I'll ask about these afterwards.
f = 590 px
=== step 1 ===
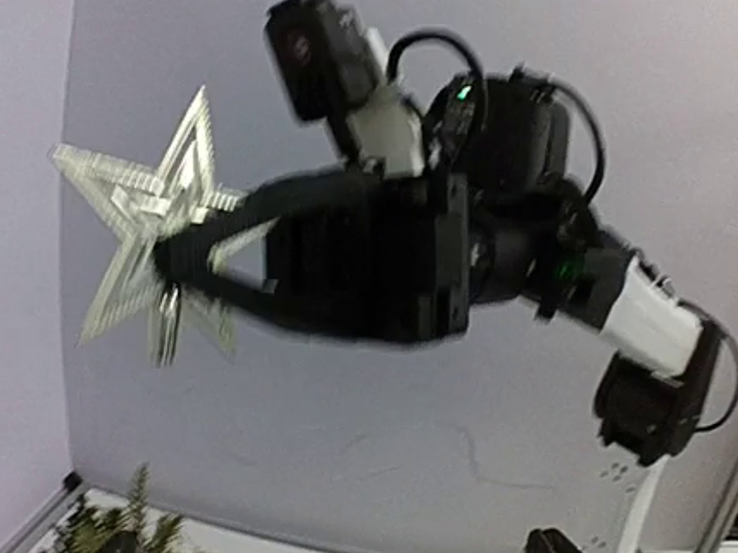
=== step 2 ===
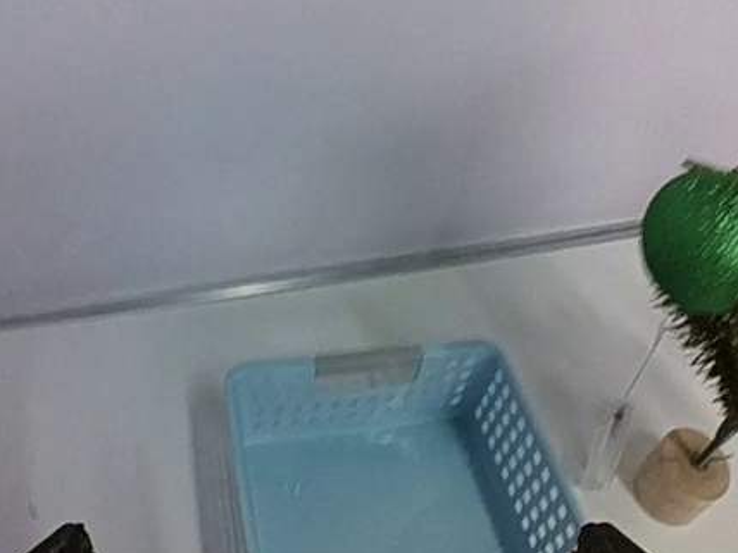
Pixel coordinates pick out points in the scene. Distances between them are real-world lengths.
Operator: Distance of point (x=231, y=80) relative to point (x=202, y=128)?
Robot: 5.0 centimetres.
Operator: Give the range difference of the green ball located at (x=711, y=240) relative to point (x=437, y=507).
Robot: -16.7 centimetres.
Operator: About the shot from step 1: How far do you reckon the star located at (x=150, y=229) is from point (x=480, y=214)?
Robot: 16.8 centimetres.
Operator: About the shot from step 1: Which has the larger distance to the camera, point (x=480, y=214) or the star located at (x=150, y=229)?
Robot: Point (x=480, y=214).
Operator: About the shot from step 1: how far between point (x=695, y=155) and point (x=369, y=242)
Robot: 60.9 centimetres.
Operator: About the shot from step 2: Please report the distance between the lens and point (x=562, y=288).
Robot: 65.2 centimetres.
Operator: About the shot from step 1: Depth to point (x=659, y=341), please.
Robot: 43.0 centimetres.
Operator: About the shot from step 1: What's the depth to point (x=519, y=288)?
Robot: 33.3 centimetres.
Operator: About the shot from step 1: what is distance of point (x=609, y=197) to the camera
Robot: 68.6 centimetres.
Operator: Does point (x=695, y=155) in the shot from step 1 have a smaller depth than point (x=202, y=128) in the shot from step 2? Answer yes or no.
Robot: No.
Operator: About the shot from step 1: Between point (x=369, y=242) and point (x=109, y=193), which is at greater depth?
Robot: Point (x=369, y=242).
